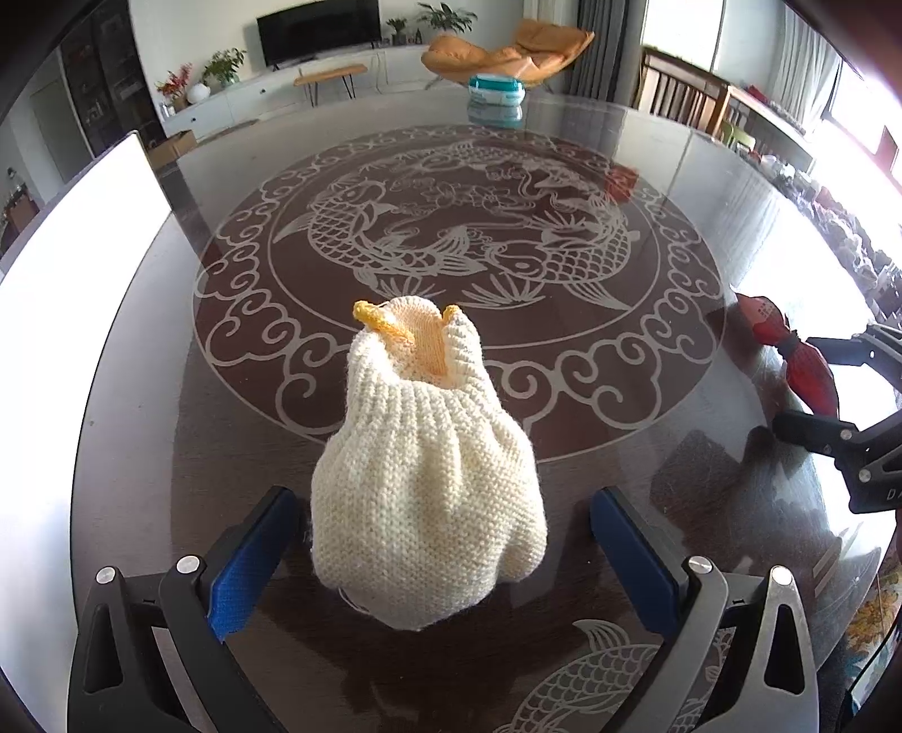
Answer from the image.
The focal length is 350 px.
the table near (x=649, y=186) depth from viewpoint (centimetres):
22.7
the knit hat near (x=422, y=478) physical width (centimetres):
5.4
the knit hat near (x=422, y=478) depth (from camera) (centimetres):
7.7
